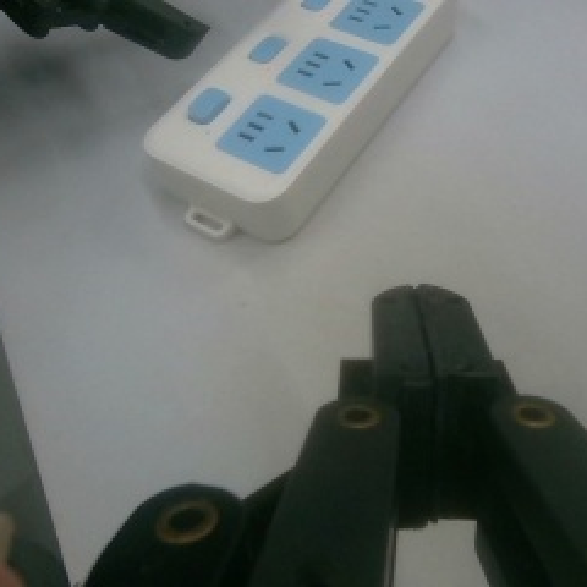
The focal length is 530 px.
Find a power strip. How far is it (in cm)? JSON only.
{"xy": [255, 143], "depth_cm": 21.0}
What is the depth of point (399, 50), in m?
0.23
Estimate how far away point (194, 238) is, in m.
0.23
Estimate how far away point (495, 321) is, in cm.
20.0
